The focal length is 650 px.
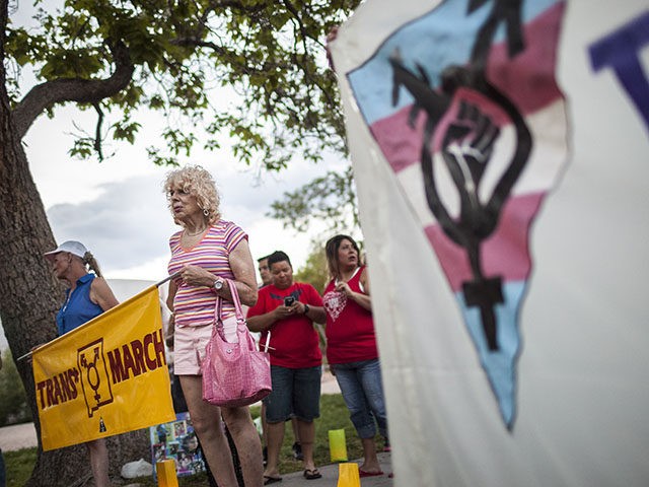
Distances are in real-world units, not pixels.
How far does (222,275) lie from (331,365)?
6.16ft

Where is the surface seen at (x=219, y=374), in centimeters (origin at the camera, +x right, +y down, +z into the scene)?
(-53, 66, 325)

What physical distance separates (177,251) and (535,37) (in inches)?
101

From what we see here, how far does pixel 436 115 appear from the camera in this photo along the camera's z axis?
1989 mm

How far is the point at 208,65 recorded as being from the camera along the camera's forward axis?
9641 mm

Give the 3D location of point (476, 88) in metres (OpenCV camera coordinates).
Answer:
(0.44, -0.45, 1.89)

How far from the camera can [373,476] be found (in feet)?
15.7

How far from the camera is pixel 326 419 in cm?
974

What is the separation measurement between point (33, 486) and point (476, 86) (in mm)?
5285

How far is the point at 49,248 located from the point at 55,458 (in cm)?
182

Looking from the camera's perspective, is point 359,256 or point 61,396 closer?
point 61,396

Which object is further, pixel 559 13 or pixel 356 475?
pixel 356 475

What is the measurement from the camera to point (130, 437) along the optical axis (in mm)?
6121

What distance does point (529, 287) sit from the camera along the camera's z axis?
1765 millimetres

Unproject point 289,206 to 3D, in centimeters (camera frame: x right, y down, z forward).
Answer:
(-147, -156, 2722)

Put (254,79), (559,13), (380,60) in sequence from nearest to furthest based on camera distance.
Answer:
(559,13)
(380,60)
(254,79)

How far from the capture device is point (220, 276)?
3.61m

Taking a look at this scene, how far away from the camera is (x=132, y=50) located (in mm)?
6902

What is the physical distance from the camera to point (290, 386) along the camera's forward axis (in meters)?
5.32

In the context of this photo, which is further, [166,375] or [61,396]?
[61,396]

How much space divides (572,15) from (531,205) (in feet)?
1.66

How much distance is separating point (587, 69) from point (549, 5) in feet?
0.66

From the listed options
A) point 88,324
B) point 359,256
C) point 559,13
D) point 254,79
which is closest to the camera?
point 559,13
